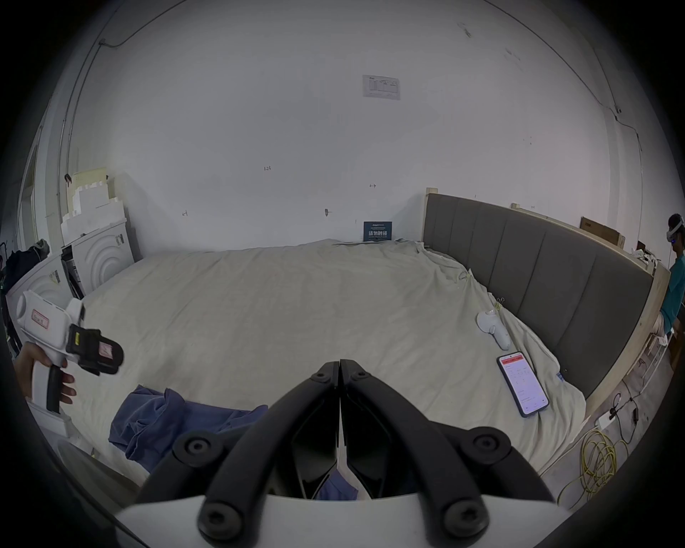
**Under 3 m from the camera, the point at x=392, y=217?**
yes

**From where this photo was taken, how far away is the point at x=187, y=223?**
About 1.103 m from the camera.

**So how far away from us is the point at x=447, y=413 in this picture?**
About 0.272 m from the camera.

**The point at x=388, y=314 — depth?**
I'd say 0.529 m.

**If I'm looking through this camera, how far away is the point at x=467, y=116?**
I'd estimate 0.901 m.

**Okay, the point at x=420, y=154 versus the point at x=224, y=369: which one's closer to the camera?**
It's the point at x=224, y=369.

**How far is the point at x=447, y=413 located from the point at x=420, y=154?**
roughly 1.263 m

